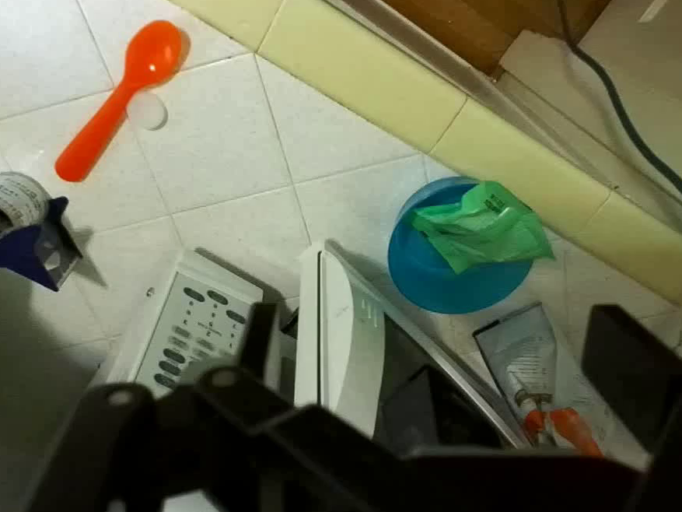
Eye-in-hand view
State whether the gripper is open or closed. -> It is open.
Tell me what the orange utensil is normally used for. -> It is a spoon, normally used for eating, scooping or stirring food.
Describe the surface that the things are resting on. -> They are on a white tiled surface with a pale yellow tiled edge.
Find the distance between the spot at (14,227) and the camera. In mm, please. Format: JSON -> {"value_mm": 423}
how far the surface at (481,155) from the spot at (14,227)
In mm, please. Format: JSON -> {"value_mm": 366}
